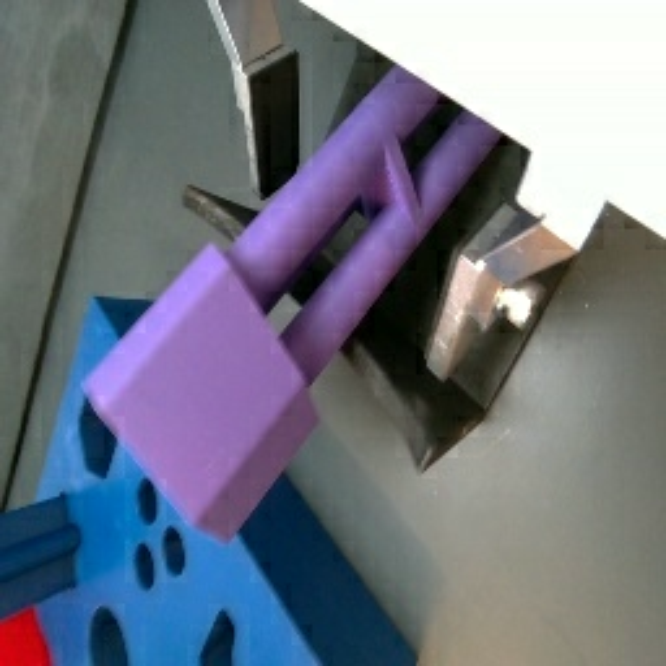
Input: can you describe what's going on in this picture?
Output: a purple plastic-looking part with a blocky end and two rods sits between metal gripper fingers. below it is a blue piece with holes in it, resting on a grey surface. there's a bit of red in the bottom left corner and a blank white area at the top right.
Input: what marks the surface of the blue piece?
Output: dark holes of different sizes
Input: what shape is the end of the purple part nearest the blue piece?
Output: it's a chunky rectangular block with flat faces.
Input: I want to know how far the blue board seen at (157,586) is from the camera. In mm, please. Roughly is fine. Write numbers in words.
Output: two hundred ten millimetres
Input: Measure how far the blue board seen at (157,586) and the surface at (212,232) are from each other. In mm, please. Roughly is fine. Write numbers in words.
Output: one hundred fifty-seven millimetres
